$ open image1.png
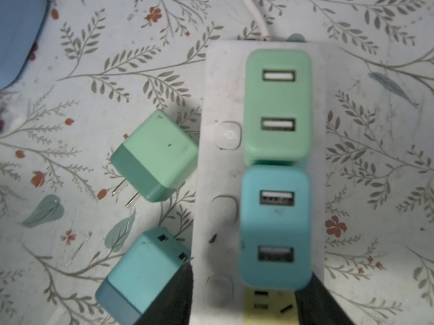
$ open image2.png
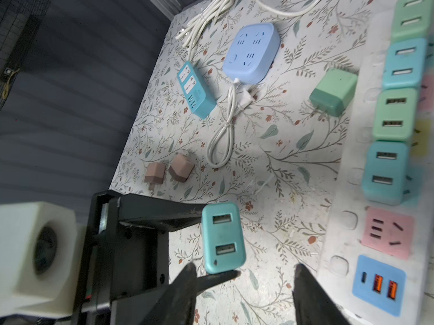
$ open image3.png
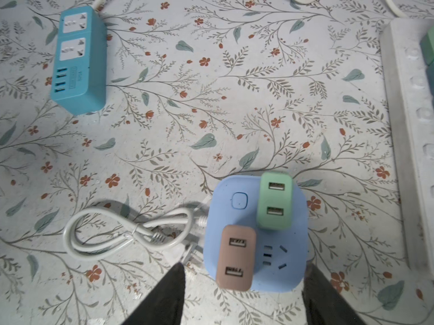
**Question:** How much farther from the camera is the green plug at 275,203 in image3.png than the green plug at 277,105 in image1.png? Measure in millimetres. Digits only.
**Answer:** 75

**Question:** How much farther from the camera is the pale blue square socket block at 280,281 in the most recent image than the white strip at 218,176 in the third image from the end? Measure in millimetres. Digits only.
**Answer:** 53

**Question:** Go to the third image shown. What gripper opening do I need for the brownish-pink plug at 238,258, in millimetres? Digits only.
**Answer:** 26

